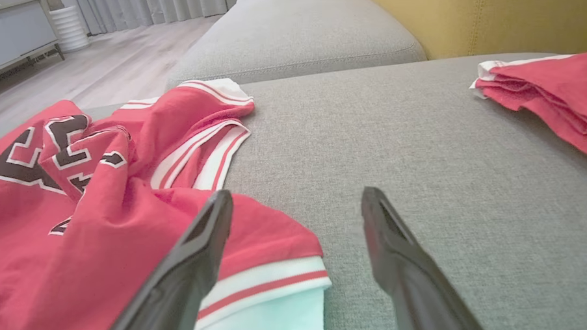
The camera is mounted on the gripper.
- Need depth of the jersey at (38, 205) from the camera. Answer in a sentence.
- From the lens, the jersey at (38, 205) is about 9.0 in away.
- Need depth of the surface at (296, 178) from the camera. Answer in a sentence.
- From the lens, the surface at (296, 178) is about 9.5 in away.
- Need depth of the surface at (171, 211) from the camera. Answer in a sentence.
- From the lens, the surface at (171, 211) is about 7.1 in away.
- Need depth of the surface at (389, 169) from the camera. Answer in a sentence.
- From the lens, the surface at (389, 169) is about 9.3 in away.
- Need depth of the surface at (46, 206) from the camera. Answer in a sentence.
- From the lens, the surface at (46, 206) is about 9.0 in away.
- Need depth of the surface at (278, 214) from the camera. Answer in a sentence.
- From the lens, the surface at (278, 214) is about 6.9 in away.
